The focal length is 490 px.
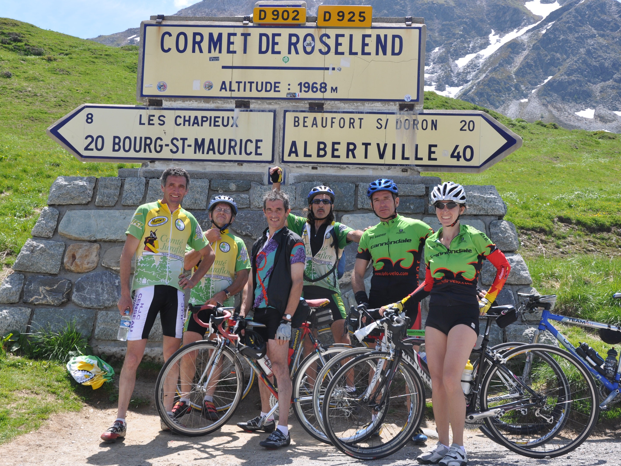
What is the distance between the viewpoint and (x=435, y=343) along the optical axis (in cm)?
350

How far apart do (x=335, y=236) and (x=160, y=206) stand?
1.55 meters

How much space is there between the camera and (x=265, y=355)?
3.92 metres

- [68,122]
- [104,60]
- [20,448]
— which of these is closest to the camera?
[20,448]

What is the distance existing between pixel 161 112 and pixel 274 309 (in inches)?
120

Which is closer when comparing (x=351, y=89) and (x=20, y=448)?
(x=20, y=448)

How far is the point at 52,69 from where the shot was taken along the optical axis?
2759 centimetres

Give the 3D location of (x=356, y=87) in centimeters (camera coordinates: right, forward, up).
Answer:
(53, 569, 169)

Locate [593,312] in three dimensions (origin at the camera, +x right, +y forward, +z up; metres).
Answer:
(3.48, 6.09, -0.98)

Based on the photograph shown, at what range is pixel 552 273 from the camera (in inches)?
287

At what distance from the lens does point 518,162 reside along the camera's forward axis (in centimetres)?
2118

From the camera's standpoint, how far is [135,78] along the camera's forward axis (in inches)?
1216

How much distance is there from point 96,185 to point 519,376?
4715 mm

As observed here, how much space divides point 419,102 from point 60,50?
32.7 metres

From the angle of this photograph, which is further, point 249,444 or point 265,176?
point 265,176

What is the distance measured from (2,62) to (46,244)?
27.7 metres

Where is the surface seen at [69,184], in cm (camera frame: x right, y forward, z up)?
(-272, 546, 55)

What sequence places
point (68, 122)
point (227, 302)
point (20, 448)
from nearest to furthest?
1. point (20, 448)
2. point (227, 302)
3. point (68, 122)

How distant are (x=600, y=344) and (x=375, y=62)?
404 cm

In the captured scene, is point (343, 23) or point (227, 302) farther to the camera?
point (343, 23)

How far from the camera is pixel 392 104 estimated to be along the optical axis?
18.7 ft

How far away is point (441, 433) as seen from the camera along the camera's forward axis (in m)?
3.43

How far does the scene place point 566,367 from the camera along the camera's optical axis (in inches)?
174
